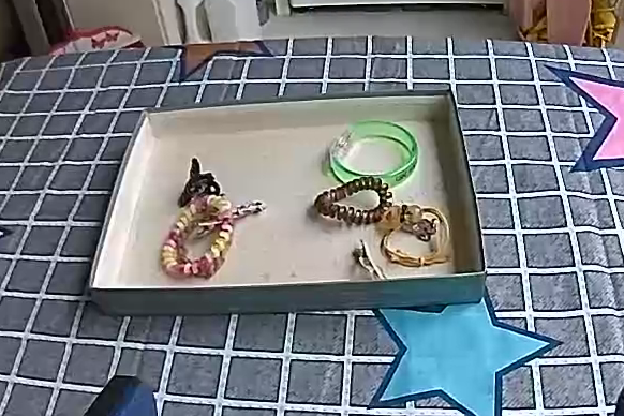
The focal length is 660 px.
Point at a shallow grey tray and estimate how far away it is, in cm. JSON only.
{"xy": [290, 258], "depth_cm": 50.4}
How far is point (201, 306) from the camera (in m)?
0.47
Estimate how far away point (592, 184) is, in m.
0.55
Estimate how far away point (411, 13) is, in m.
1.74
